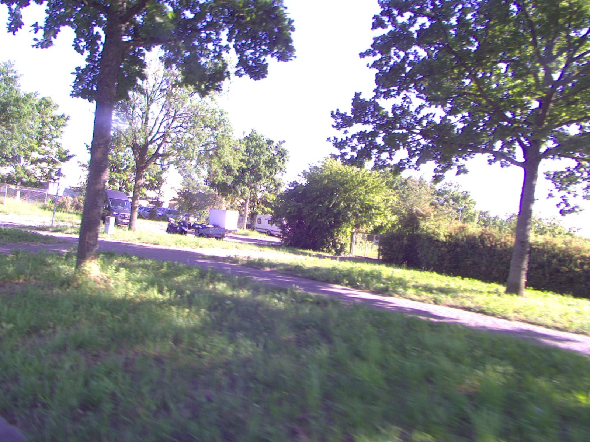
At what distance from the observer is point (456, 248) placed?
56.2ft

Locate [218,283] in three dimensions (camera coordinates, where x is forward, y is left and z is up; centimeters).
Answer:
(676, 144, -113)

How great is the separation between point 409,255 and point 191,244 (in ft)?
37.5

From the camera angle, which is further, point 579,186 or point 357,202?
point 357,202

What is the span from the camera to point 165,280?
21.5 feet

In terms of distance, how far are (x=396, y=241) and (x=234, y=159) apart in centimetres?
924

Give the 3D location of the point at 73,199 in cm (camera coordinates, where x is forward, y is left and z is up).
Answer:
(3690, 2315, 216)

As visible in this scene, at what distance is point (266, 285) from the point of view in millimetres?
7335

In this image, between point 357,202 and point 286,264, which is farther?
point 357,202

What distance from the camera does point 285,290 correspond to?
680 centimetres

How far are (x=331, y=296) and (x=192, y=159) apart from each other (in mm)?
11025

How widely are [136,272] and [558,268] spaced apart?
1536cm

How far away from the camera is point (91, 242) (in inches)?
226

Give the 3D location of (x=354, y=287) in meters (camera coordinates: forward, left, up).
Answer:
(8.89, -1.44, -1.56)

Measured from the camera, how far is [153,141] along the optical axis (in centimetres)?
1715

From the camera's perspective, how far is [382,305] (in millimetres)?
7238

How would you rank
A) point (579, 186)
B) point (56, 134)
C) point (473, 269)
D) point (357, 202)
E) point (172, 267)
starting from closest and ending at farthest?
point (172, 267), point (579, 186), point (473, 269), point (357, 202), point (56, 134)

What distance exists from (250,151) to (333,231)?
19186 millimetres

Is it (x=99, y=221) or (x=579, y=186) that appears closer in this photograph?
(x=99, y=221)

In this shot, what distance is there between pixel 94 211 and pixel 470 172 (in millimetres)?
10626

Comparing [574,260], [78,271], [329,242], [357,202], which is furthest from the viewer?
[329,242]

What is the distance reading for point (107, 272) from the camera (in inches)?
252

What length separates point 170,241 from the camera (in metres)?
14.1
